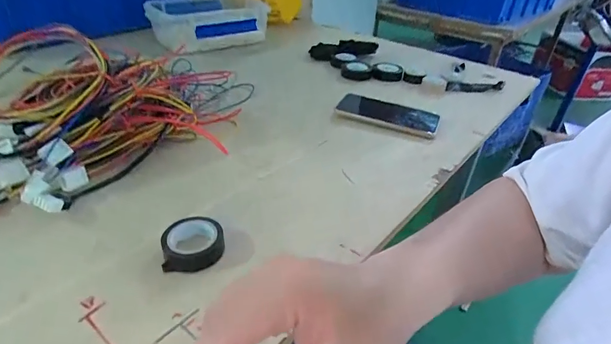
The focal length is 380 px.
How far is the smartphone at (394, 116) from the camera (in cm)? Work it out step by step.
Opposite edges: (338, 102), (437, 128)
True size across the view ≈ 16.7 cm
Size in the image = sqrt((437 - 338)^2 + (128 - 102)^2) = 102 px
Distance from the camera = focal length * true size / size in the image = 380 * 16.7 / 102 = 62.2 cm
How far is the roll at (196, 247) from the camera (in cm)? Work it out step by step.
Opposite edges: (160, 244), (224, 244)
True size across the view ≈ 6.0 cm
Size in the image = 224 - 160 = 64 px
Distance from the camera = focal length * true size / size in the image = 380 * 6.0 / 64 = 35.6 cm
